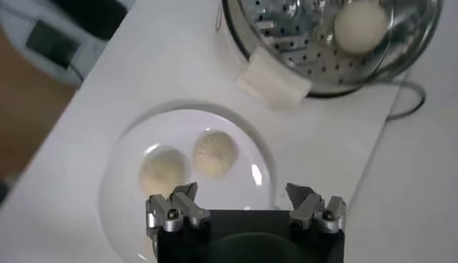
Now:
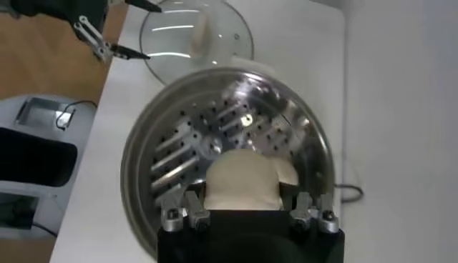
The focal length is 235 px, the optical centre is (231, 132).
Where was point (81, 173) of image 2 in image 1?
out of view
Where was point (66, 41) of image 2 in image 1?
out of view
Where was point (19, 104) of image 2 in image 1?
out of view
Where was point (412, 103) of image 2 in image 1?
out of view
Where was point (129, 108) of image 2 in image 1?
out of view
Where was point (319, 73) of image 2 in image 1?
out of view
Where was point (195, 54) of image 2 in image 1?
out of view
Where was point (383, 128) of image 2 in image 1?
out of view
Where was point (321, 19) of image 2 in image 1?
out of view
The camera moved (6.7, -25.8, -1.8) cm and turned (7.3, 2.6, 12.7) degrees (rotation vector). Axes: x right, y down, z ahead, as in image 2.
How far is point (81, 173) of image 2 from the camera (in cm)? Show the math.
In image 1: out of view, so can't triangulate
Depth: about 47.7 cm
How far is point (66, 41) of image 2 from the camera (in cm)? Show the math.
In image 1: out of view, so can't triangulate
Depth: about 132.3 cm
